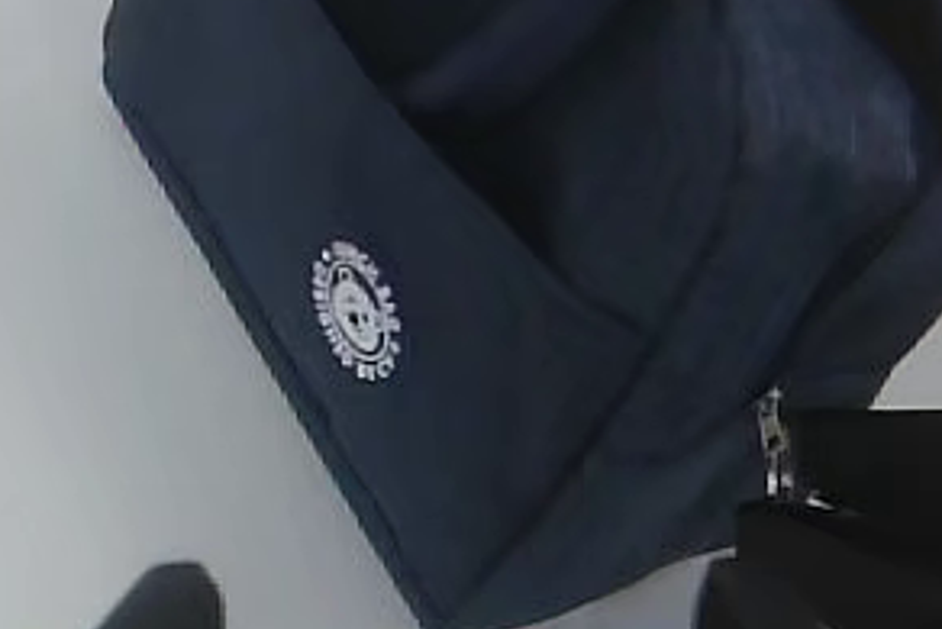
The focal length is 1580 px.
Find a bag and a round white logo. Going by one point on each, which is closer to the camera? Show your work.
Bag: pixel (604, 37), depth ≈ 29.7 cm
Round white logo: pixel (353, 301), depth ≈ 37.4 cm
Depths: 29.7 < 37.4
Answer: bag
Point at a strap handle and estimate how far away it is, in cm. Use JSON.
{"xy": [488, 75], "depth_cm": 31.8}
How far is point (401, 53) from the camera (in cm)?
33.5
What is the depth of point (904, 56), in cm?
28.6
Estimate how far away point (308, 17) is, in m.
0.348
